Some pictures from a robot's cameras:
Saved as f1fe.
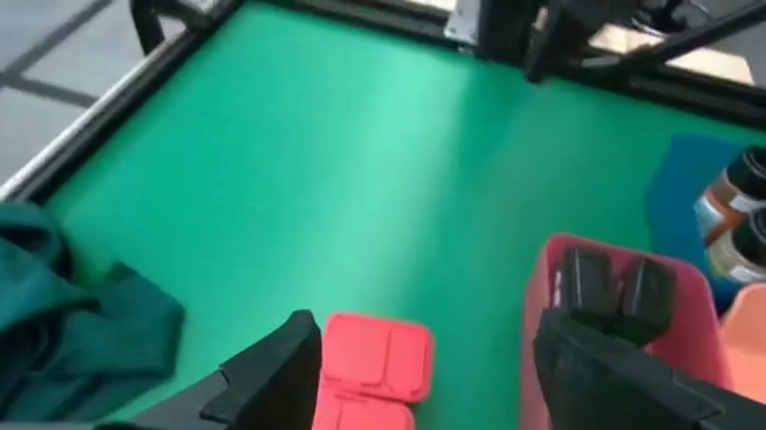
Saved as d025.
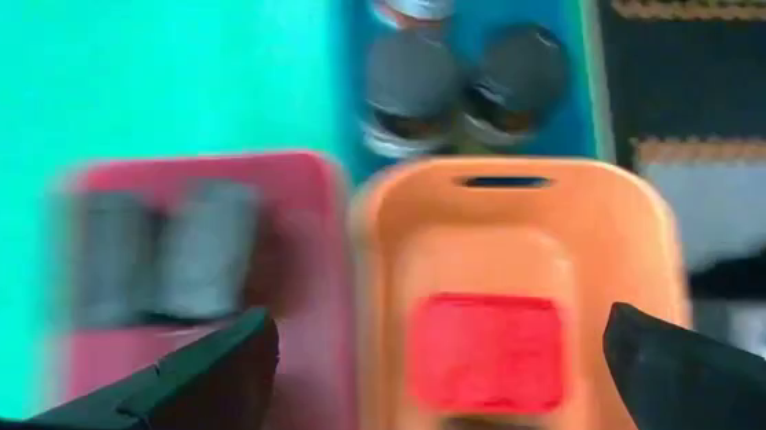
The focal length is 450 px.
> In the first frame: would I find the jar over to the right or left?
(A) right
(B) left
(A)
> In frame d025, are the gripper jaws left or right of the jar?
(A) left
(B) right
(A)
